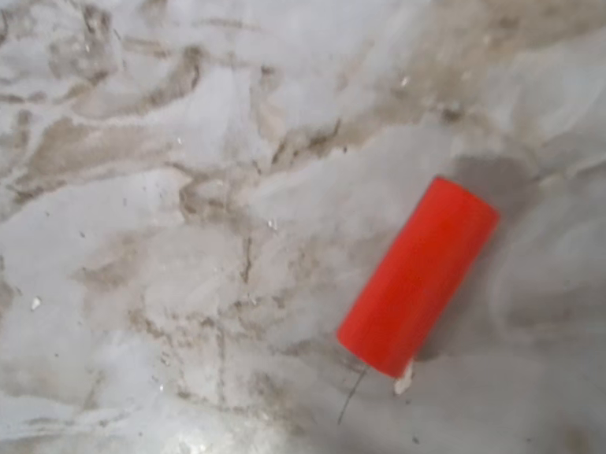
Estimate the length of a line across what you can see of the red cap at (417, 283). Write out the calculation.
True size: about 1.6 cm
Edge pixels: (380, 262), (449, 301)
Size in the image = sqrt((449 - 380)^2 + (301 - 262)^2) = 79 px
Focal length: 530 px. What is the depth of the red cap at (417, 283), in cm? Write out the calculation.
Depth = focal length * true size / size in the image = 530 * 1.6 / 79 = 10.7 cm
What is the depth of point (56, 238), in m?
0.158
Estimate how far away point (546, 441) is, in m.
0.109
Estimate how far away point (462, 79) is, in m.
0.118
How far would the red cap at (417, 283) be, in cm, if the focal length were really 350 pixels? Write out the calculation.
Depth = focal length * true size / size in the image = 350 * 1.6 / 79 = 7.1 cm
